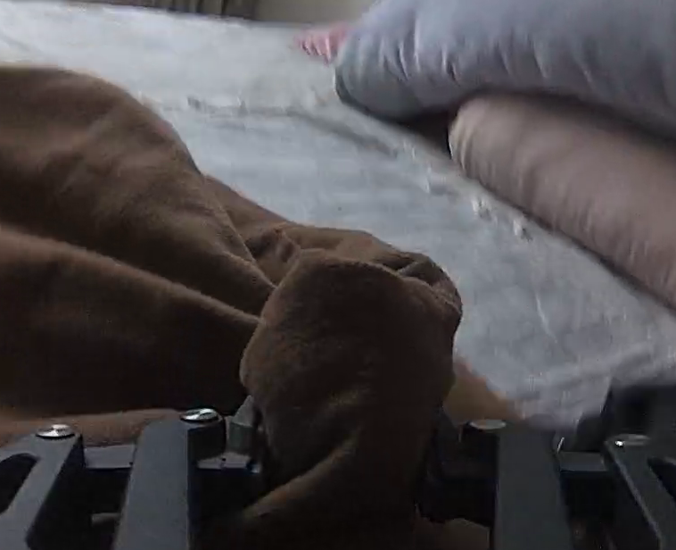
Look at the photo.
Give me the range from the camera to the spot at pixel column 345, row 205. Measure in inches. 23.1
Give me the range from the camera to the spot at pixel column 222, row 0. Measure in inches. 85.0
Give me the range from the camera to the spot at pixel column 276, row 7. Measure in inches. 86.6
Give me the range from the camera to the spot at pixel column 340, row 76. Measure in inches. 37.3
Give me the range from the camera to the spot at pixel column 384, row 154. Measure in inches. 29.6
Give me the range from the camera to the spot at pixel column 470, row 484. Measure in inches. 4.1
